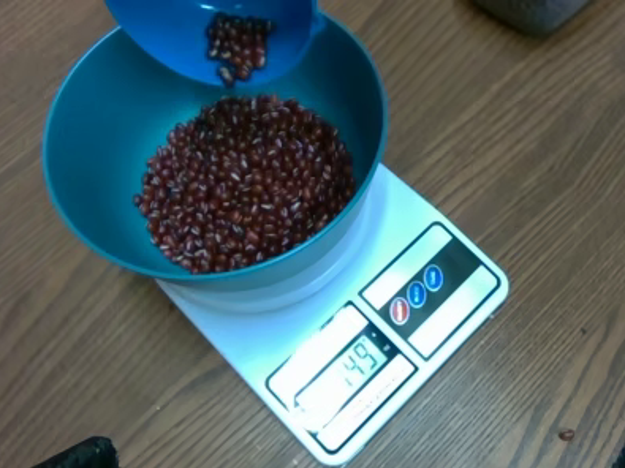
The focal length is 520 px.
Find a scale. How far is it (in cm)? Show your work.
Position in the image: (334, 339)
Edges: (245, 379), (434, 208)
Size in pixels = √((434 − 245)² + (379 − 208)²) = 255 px
Real size ≈ 15.0 cm
Depth = focal length × real size ÷ size in pixels = 520 × 15.0 ÷ 255 = 30.6 cm
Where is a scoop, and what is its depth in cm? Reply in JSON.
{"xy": [166, 24], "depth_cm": 27.1}
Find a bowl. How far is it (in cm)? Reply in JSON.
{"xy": [124, 100], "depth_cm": 28.8}
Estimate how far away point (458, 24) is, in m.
0.399
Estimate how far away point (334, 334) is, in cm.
29.3
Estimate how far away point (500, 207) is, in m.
0.341
